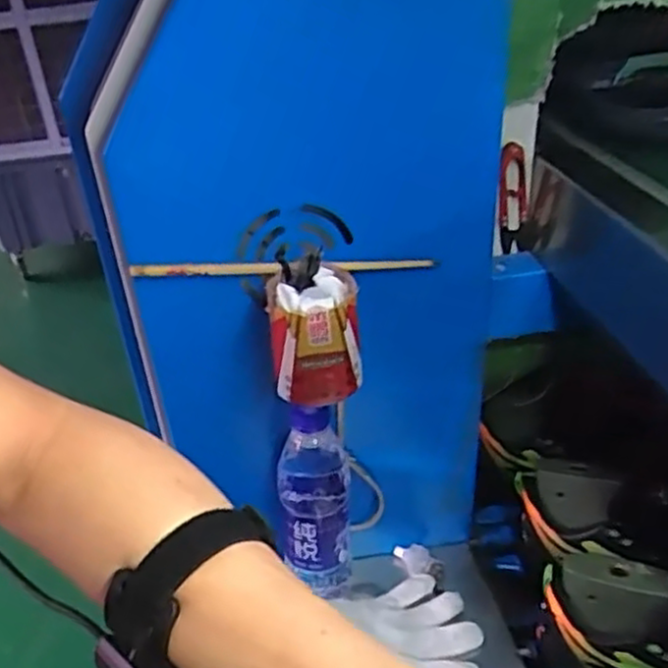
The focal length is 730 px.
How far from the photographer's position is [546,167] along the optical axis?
23.03 inches

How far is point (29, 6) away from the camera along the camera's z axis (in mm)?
2513

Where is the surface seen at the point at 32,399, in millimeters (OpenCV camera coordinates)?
(-142, 31, 333)

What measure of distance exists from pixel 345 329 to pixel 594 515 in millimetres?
341

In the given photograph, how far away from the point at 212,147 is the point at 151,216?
12.7cm

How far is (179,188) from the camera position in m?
0.809

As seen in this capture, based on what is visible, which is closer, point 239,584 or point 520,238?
point 239,584

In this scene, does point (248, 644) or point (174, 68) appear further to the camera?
point (174, 68)

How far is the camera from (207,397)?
62.0 cm

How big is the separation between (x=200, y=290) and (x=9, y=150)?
2460 millimetres

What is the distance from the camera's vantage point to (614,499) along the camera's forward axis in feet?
2.233

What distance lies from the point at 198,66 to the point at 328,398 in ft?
1.194

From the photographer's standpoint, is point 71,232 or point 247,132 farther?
point 71,232

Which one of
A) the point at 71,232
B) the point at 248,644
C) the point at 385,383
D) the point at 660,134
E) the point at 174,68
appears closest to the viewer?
the point at 248,644

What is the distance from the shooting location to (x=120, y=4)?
71.5cm

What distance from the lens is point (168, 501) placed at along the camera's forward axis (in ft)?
0.998

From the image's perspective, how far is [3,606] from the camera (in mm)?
1583

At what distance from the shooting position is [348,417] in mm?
658

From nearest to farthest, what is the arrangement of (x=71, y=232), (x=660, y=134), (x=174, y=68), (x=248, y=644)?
(x=248, y=644) < (x=660, y=134) < (x=174, y=68) < (x=71, y=232)

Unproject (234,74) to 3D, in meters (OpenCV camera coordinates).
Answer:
(-0.094, -0.238, 0.692)

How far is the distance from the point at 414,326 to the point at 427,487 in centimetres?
18.2

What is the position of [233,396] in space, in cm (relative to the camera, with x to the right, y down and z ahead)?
(-8.7, 5.4, 61.6)

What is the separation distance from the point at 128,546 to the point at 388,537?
46.0 cm
